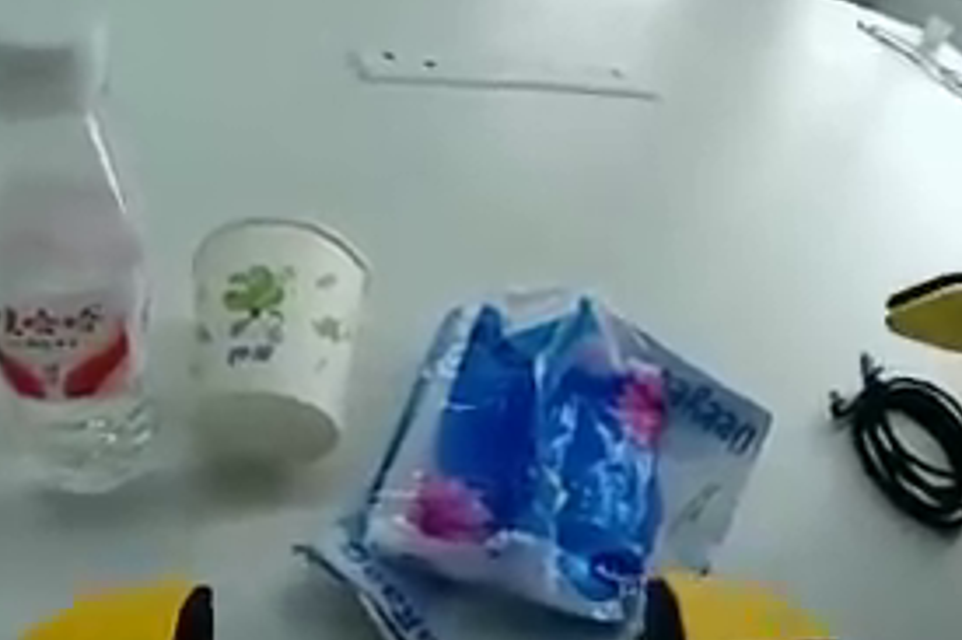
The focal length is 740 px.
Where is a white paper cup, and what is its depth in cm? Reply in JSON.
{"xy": [274, 281], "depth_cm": 26.9}
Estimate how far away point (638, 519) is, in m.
0.28
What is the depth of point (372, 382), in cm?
32.1
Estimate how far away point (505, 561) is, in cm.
22.5
